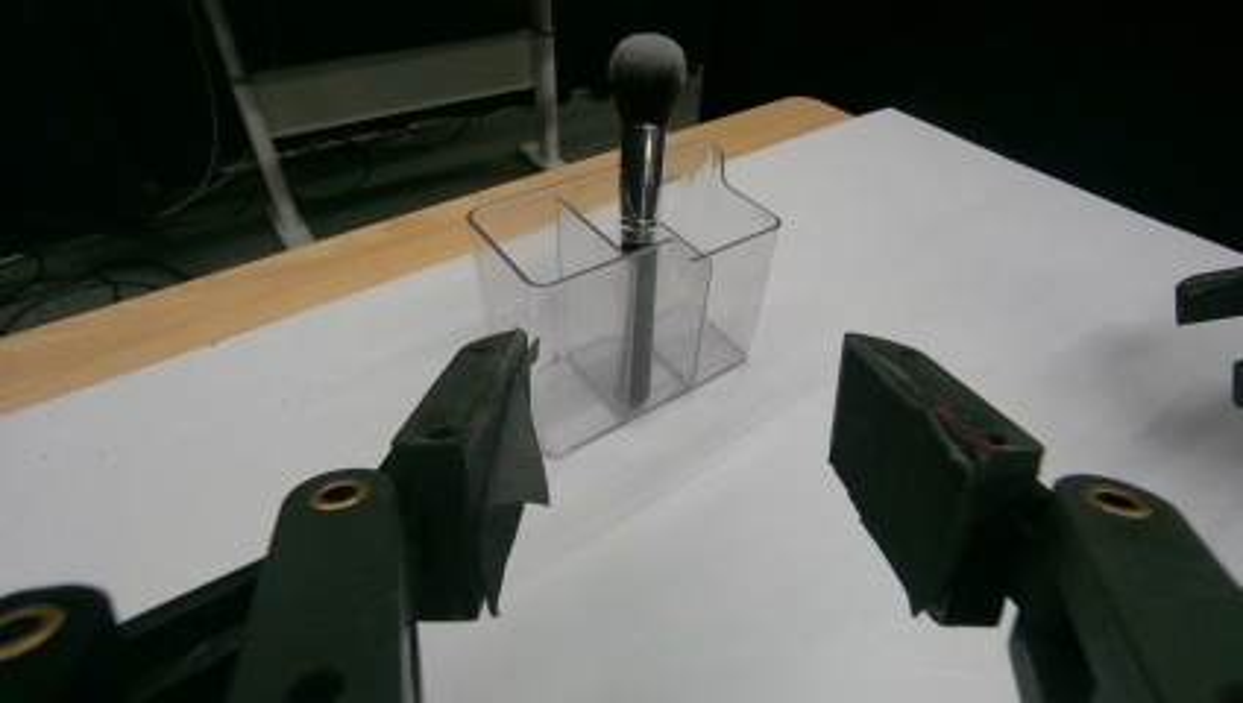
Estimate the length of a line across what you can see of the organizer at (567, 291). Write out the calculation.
Physical size ≈ 11.5 cm
Opposite edges: (589, 175), (685, 392)
Size in the image = √((685 - 589)² + (392 - 175)²) = 237 px
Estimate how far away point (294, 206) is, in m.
1.540
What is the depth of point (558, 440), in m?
0.289
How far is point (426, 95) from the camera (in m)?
1.579
